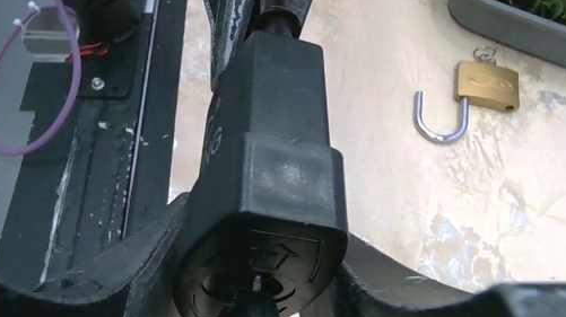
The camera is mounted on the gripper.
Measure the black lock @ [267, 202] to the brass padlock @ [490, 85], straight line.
About 499mm.
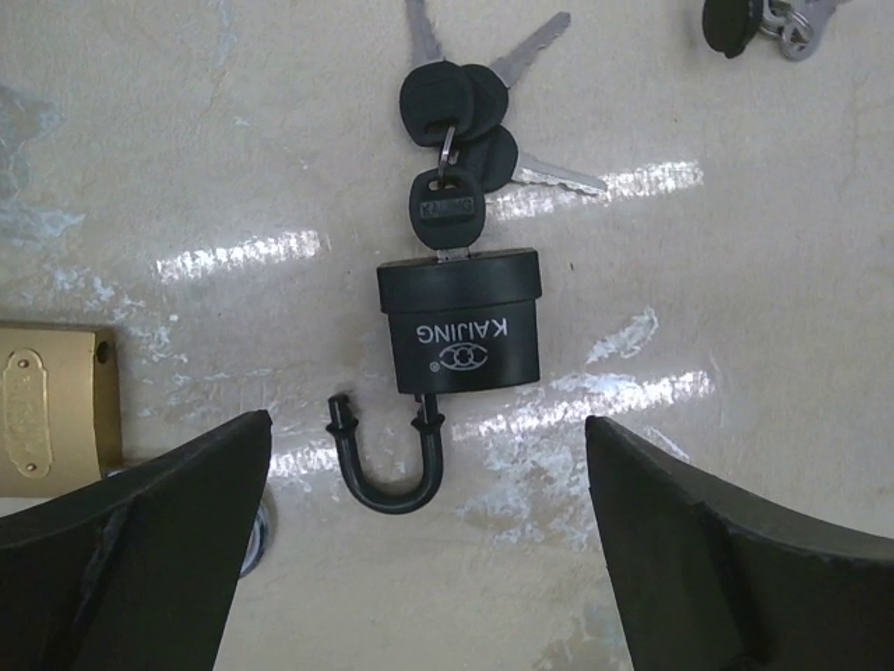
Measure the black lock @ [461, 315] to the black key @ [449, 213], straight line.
About 36mm.
